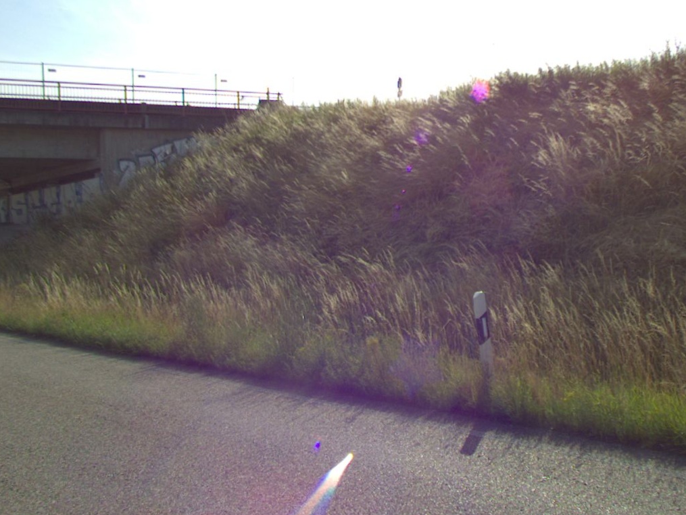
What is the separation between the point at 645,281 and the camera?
29.5 feet

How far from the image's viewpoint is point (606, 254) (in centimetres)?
993

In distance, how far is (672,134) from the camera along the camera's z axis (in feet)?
39.4

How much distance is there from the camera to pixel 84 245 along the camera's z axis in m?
21.4

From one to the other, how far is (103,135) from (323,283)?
19118mm

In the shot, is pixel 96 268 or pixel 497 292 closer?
pixel 497 292

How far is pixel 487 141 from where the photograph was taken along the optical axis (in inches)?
596

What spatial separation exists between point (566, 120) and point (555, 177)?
2724 millimetres

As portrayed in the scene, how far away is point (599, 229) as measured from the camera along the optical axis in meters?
10.7

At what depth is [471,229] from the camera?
471 inches

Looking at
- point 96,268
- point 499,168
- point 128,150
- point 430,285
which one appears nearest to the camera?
point 430,285

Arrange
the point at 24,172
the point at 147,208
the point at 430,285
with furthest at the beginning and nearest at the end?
the point at 24,172 → the point at 147,208 → the point at 430,285

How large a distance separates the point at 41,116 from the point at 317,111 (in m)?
12.3

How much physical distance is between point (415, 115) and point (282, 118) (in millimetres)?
8203

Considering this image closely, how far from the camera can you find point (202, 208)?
65.8ft

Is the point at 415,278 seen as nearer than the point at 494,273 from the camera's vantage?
No

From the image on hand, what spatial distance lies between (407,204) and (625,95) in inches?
195

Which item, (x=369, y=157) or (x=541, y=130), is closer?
(x=541, y=130)

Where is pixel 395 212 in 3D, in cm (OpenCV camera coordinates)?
(115, -95, 1437)

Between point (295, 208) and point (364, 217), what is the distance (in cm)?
312

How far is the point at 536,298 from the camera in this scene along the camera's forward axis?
8.74 metres

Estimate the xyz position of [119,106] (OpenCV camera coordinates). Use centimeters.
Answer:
(-921, -607, 2831)

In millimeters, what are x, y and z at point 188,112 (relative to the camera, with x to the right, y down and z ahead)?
(-6553, -6041, 29031)
